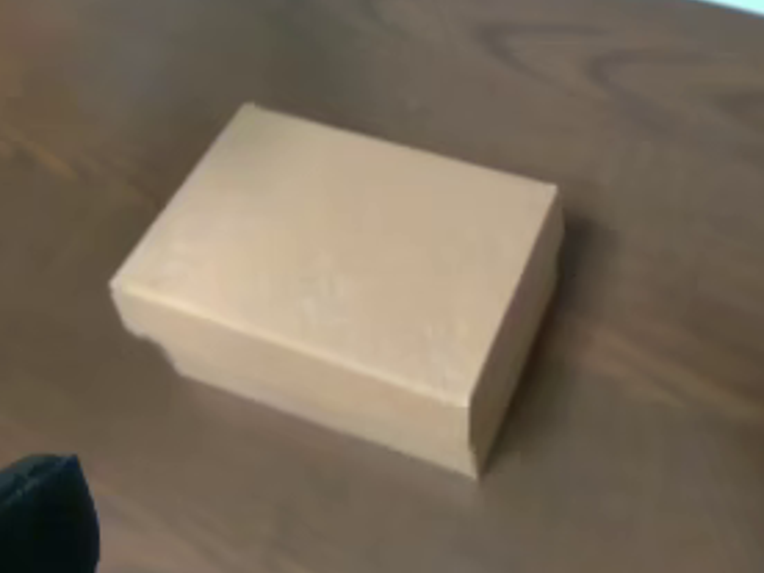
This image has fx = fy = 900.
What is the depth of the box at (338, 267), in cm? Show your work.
True size ≈ 15.5 cm
Edges: (289, 410), (381, 143)
Size in pixels = sqrt((381 - 289)^2 + (410 - 143)^2) = 282 px
Distance from the camera = focal length * true size / size in pixels = 900 * 15.5 / 282 = 49.5 cm
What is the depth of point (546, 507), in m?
0.478
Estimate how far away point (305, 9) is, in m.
0.742
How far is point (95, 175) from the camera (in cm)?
63.5
